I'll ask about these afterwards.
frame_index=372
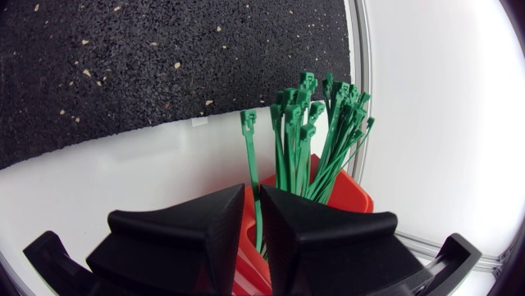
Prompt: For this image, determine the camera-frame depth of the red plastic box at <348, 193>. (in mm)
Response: 175 millimetres

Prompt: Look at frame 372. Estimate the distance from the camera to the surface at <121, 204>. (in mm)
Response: 111 millimetres

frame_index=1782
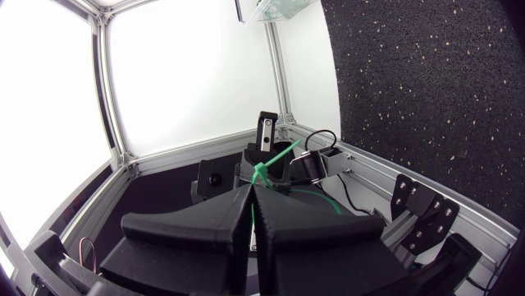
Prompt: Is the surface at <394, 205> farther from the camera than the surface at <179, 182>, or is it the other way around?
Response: the surface at <179, 182>

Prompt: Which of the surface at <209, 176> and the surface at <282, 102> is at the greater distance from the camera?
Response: the surface at <282, 102>

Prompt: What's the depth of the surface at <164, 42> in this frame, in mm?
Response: 638 millimetres

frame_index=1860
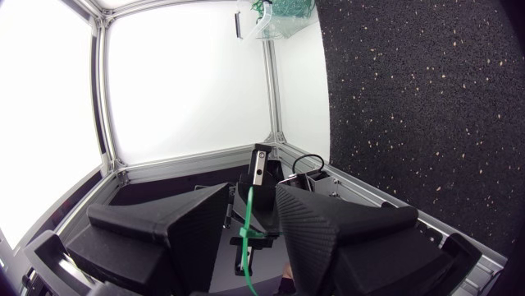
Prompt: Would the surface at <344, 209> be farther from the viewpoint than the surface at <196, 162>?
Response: no

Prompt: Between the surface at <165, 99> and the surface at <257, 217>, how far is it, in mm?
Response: 705 millimetres

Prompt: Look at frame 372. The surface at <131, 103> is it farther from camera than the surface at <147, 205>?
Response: no

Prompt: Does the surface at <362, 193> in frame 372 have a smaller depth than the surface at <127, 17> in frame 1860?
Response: yes

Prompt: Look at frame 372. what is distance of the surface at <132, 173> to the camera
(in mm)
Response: 116 millimetres

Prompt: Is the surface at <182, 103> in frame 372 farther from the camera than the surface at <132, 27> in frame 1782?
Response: no

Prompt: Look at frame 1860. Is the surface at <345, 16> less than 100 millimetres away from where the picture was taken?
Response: no

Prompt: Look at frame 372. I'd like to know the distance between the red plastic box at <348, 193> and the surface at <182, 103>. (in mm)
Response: 180 millimetres

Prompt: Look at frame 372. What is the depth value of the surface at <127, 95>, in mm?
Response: 97 millimetres

